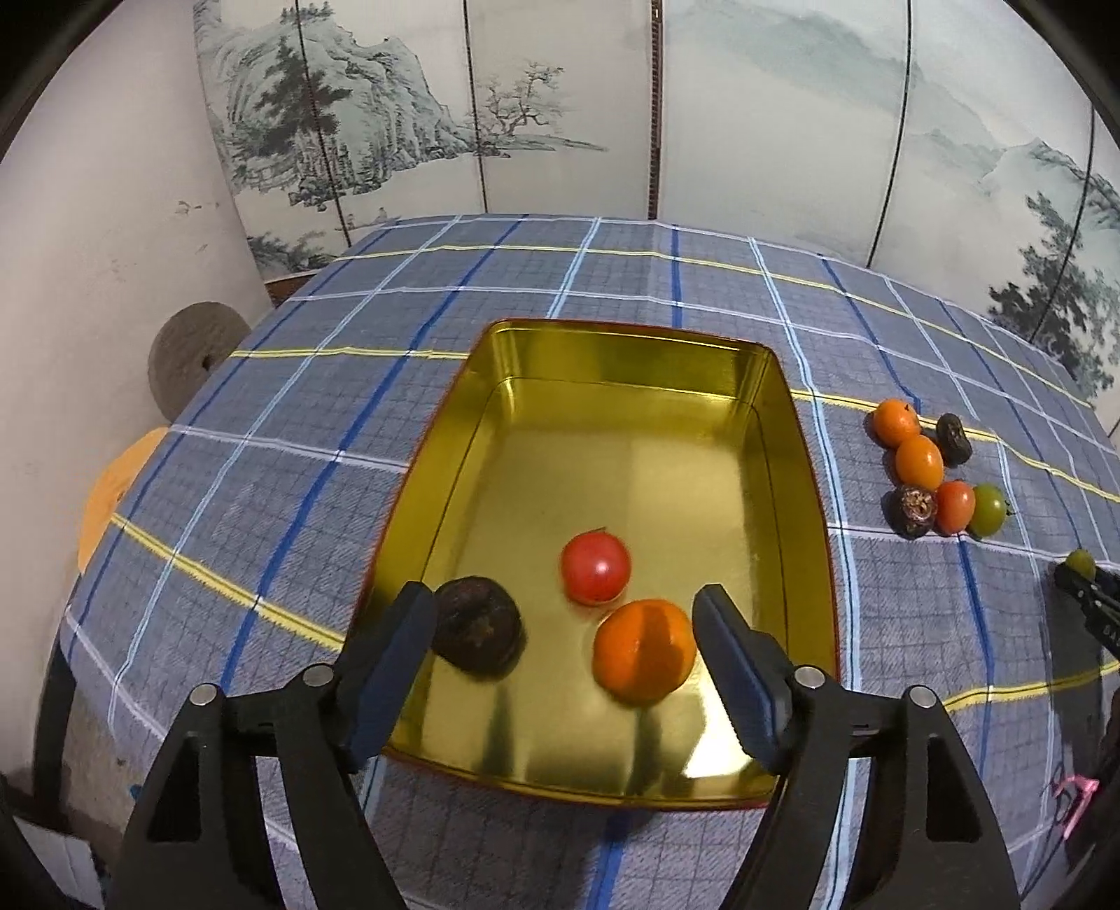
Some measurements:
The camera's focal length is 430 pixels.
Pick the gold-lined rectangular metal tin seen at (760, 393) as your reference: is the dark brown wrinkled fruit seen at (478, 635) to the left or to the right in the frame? Left
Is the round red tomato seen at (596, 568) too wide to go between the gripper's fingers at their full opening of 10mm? Yes
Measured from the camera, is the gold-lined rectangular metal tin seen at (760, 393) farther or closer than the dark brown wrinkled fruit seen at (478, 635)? Farther
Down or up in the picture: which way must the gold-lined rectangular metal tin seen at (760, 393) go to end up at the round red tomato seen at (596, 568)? Down
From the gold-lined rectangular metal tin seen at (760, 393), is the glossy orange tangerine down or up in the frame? Down
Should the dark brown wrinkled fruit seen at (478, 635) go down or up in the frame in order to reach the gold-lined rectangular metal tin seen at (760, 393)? Up
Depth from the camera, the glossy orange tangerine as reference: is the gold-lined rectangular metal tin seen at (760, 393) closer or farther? Farther
